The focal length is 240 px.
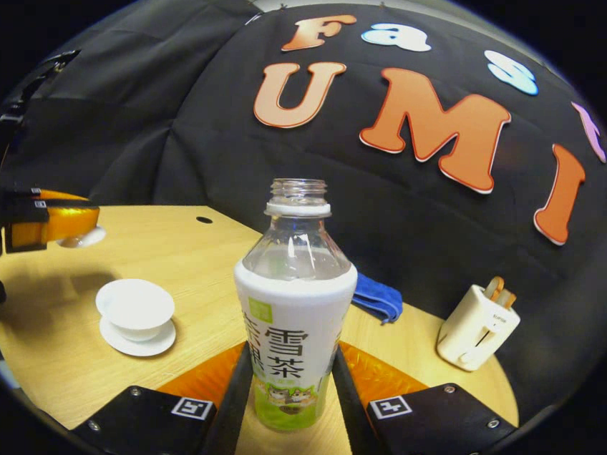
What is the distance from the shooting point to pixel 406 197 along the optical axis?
47.0 centimetres

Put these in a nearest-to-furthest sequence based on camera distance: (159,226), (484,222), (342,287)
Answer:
1. (342,287)
2. (484,222)
3. (159,226)

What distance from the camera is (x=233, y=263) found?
1.443 feet

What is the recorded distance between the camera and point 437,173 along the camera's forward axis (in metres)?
0.43

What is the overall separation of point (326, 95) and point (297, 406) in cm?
69.3

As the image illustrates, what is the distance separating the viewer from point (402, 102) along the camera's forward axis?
0.44m

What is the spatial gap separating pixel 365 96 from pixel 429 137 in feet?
0.66

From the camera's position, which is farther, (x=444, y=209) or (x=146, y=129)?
(x=146, y=129)

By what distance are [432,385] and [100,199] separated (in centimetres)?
112.2

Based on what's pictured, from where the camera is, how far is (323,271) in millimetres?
84

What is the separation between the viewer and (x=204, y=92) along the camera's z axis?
0.72 m

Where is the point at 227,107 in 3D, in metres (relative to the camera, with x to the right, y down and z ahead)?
(-0.259, -0.495, 0.688)

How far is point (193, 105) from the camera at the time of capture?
2.495 feet

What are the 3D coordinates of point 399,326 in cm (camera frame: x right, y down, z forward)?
(19.4, 21.7, 38.8)

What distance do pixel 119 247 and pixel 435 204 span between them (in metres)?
0.65

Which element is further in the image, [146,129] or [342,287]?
[146,129]

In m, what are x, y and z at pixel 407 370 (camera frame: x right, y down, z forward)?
(0.162, 0.237, 0.253)

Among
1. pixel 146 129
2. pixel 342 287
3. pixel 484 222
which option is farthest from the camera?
pixel 146 129

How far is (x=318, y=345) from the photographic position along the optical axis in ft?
0.28

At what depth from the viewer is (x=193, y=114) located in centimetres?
76.4

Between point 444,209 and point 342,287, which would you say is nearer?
point 342,287

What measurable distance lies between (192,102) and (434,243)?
104.2 cm

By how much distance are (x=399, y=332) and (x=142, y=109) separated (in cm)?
109.5
